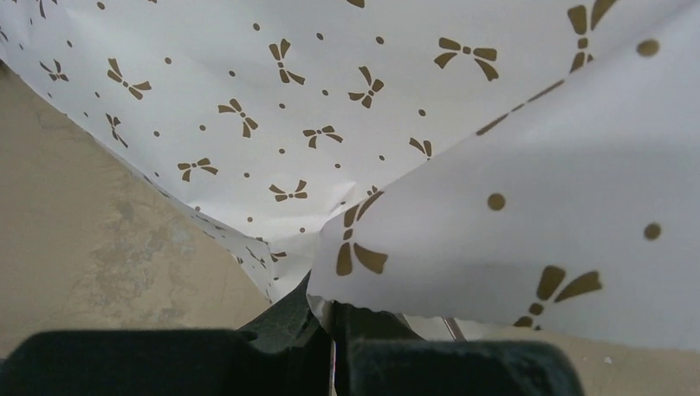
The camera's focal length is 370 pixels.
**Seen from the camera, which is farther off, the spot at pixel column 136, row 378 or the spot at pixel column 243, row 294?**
The spot at pixel column 243, row 294

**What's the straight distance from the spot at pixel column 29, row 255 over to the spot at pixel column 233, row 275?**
194 millimeters

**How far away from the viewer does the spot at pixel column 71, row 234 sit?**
326 millimeters

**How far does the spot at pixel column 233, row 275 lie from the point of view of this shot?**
308 millimeters

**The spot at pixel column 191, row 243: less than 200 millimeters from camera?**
No

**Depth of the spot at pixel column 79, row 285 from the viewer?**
334 millimeters

